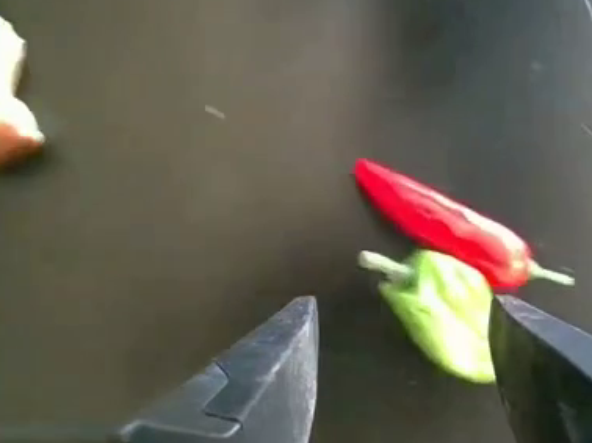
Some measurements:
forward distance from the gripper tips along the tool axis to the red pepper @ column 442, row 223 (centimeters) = 3.3
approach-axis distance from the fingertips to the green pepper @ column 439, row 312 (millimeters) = 18
